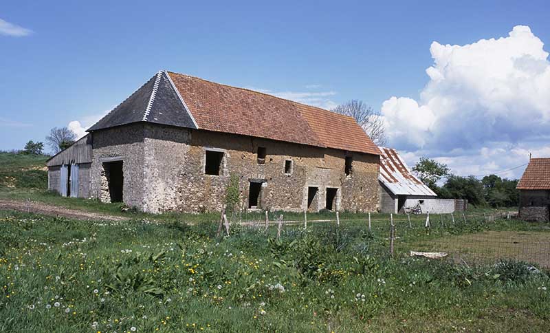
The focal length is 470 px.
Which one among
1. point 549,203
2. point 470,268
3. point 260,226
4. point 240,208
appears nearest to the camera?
point 470,268

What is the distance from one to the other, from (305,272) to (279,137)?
17943 mm

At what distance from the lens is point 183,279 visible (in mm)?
7297

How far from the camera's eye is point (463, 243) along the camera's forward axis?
1588 cm

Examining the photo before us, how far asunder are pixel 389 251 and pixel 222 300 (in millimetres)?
5661

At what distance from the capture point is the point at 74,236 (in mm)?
11984

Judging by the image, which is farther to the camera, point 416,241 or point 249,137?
point 249,137

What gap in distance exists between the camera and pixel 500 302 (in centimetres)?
744

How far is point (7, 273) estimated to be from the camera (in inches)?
254

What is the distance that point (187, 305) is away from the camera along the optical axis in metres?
6.25

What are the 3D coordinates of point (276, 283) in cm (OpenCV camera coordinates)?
(3, 193, 785)

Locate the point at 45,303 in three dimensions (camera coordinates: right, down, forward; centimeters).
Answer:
(-271, 162, 558)

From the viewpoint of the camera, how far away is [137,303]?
616 centimetres

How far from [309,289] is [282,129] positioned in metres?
20.0

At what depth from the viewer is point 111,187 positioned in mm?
24234

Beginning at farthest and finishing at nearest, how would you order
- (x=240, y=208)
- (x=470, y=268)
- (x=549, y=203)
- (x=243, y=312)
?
1. (x=549, y=203)
2. (x=240, y=208)
3. (x=470, y=268)
4. (x=243, y=312)

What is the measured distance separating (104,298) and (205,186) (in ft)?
56.5

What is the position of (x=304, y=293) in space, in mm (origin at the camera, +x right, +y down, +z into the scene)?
(464, 2016, 7512)

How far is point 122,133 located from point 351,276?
1693cm

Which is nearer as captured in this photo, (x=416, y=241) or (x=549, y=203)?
(x=416, y=241)

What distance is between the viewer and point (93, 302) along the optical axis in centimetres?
586

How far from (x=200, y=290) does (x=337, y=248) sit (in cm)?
392

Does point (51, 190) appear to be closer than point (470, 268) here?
No
